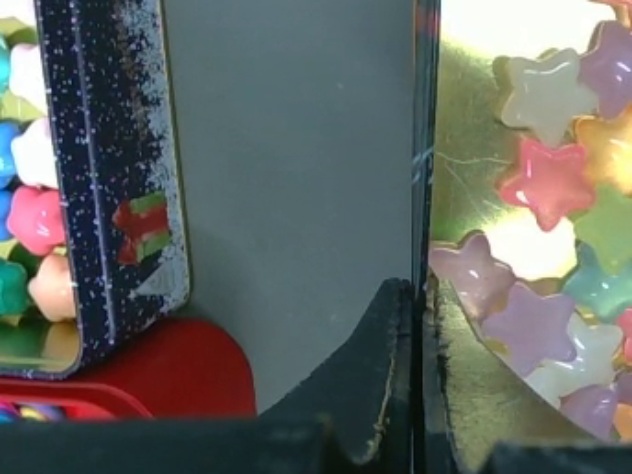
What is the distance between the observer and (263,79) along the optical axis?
23.1 cm

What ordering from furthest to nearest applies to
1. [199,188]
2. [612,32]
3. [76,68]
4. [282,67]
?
[199,188] → [282,67] → [76,68] → [612,32]

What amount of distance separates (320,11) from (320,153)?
1.72 inches

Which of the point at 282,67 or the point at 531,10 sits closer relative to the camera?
the point at 531,10

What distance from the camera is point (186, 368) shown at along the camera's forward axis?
0.23m

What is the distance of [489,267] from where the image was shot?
0.557ft

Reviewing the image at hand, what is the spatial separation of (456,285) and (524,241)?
0.064 feet

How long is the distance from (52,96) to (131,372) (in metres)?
0.08

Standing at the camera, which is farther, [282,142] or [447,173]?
[282,142]

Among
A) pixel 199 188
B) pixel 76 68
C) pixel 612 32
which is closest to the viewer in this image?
pixel 612 32

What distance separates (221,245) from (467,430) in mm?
184

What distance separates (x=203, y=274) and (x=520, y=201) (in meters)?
0.13

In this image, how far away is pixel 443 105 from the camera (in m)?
0.16

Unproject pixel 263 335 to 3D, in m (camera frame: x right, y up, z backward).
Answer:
(-0.017, -0.034, -0.254)

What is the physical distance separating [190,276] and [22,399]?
6.5cm

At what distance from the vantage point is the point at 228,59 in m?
0.23

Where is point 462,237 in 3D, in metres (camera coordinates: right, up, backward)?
(0.035, 0.000, -0.170)

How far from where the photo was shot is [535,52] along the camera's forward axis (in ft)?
0.51

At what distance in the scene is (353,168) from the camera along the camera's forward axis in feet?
0.74

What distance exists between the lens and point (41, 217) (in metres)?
0.25

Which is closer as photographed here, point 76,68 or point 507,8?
point 507,8

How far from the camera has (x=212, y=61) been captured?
236 mm

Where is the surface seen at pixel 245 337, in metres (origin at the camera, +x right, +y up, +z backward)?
(-0.024, -0.034, -0.257)
